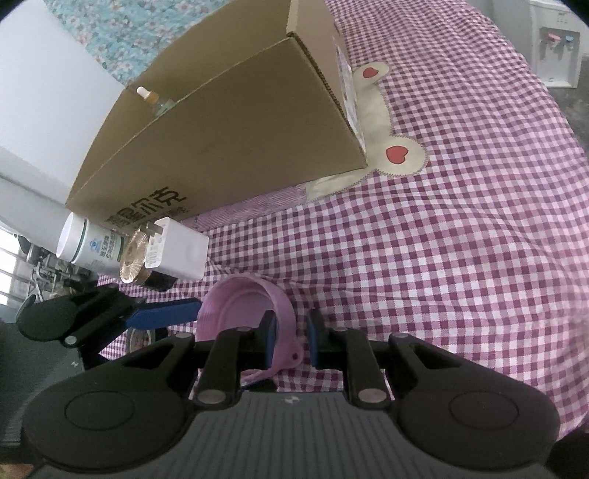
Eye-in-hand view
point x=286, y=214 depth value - 20cm
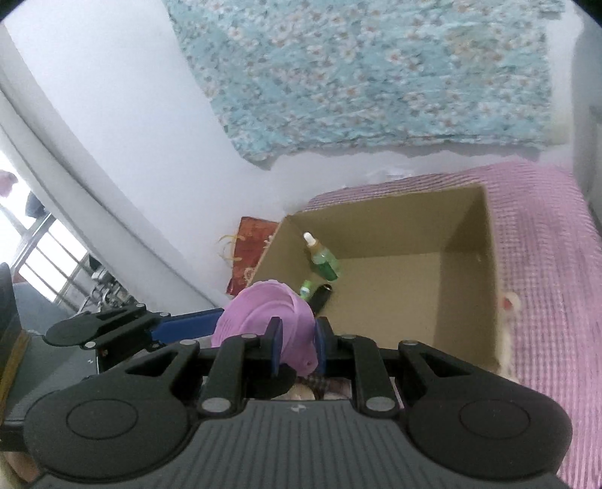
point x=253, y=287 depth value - 16cm
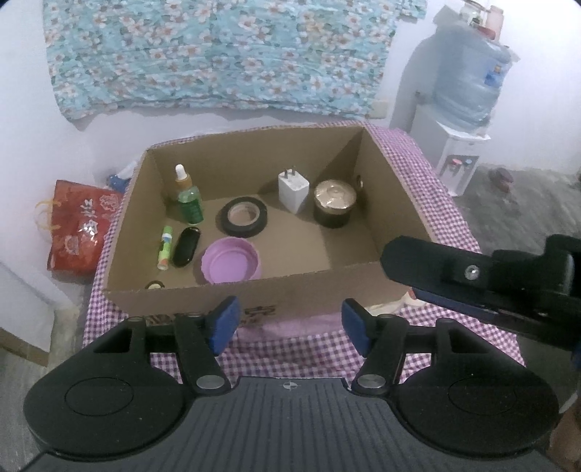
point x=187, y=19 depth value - 58cm
